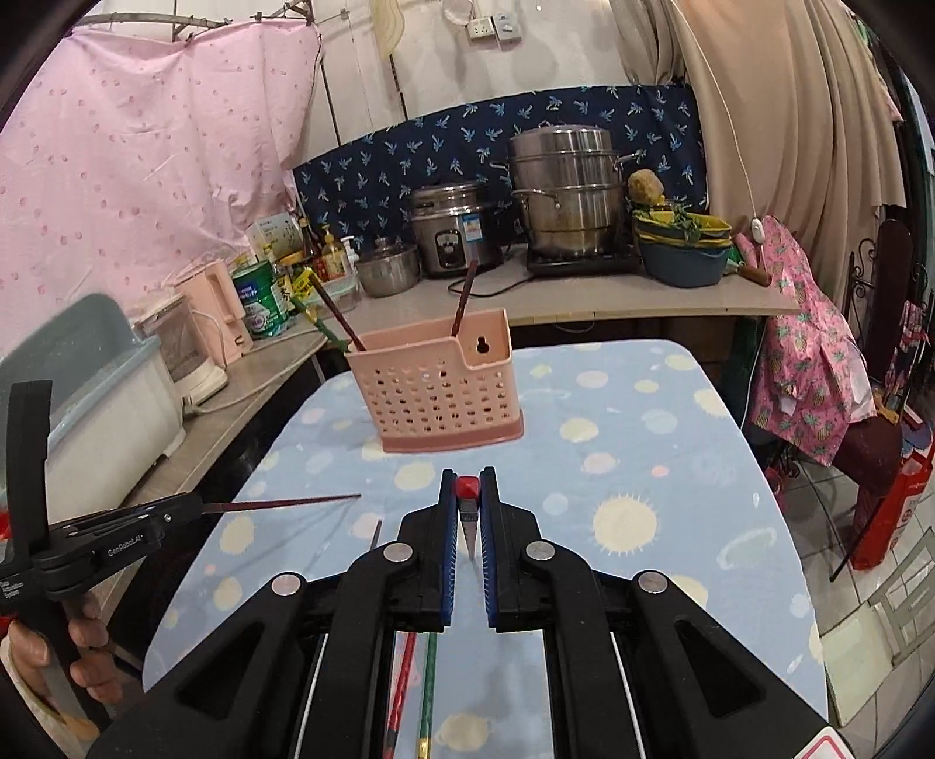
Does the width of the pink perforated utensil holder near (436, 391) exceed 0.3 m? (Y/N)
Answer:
N
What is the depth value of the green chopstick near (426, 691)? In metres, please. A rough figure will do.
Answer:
0.21 m from the camera.
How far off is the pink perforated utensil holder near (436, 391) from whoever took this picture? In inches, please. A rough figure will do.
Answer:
That's 16 in.
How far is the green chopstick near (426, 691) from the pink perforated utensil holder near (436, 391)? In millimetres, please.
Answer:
My estimate is 306 mm.
